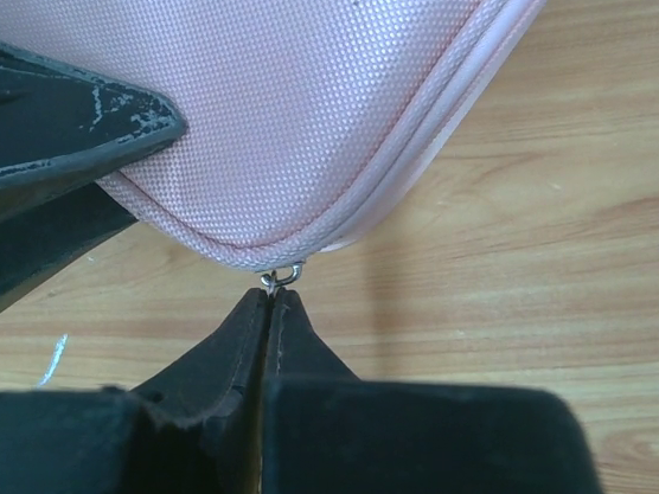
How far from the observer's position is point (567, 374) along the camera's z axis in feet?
0.67

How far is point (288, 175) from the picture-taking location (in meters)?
0.12

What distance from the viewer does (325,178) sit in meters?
0.12

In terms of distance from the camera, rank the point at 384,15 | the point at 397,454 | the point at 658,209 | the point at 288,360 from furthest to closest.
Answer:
the point at 658,209 → the point at 384,15 → the point at 288,360 → the point at 397,454

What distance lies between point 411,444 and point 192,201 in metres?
0.11

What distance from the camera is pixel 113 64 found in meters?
0.14

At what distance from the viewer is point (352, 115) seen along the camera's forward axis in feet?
0.39

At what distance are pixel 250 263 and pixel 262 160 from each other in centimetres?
2.6

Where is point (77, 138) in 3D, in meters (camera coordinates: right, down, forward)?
(-0.057, -0.025, 0.109)

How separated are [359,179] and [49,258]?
3.57 inches

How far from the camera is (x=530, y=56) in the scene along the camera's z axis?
0.20 metres

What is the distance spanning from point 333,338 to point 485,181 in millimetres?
89

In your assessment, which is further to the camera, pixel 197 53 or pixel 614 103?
pixel 614 103

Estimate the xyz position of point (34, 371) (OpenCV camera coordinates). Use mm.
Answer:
(-147, 62, 241)

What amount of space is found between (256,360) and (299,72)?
0.235 ft

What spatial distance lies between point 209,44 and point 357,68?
41 millimetres

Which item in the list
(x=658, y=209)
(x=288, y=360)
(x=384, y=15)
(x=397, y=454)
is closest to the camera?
(x=397, y=454)

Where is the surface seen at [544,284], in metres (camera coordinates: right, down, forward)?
(0.082, 0.015, 0.204)

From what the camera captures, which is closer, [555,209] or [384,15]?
[384,15]

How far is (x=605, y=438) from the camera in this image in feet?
0.66

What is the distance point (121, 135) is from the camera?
0.379 feet

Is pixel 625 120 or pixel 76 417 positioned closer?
pixel 76 417

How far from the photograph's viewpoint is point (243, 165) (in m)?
0.13
